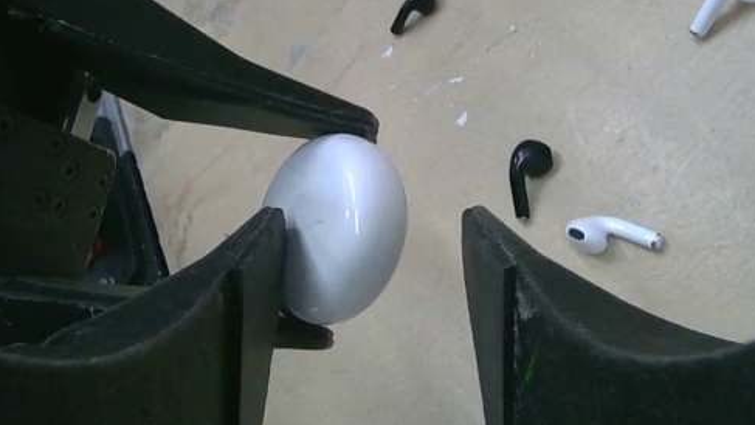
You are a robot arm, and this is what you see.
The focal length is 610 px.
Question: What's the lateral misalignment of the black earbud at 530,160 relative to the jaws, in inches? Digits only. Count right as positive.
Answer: +2.5

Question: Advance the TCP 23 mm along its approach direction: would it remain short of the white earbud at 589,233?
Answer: Yep.

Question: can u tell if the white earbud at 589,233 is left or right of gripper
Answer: right

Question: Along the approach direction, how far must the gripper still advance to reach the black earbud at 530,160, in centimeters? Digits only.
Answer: 7.2

